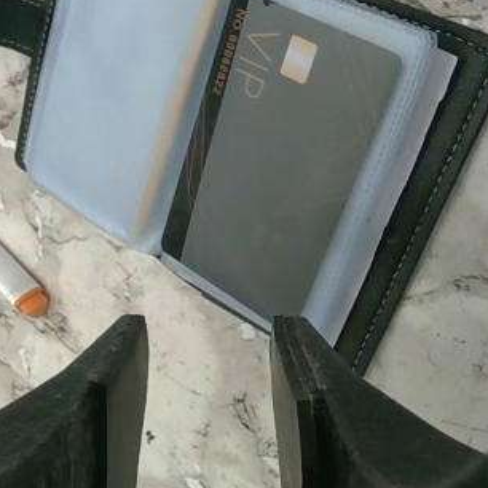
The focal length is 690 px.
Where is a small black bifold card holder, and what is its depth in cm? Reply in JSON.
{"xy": [259, 102], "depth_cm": 19.3}
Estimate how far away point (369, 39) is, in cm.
17.1
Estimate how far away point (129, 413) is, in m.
0.12
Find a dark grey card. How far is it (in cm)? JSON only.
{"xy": [300, 78], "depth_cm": 18.4}
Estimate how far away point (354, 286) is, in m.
0.19
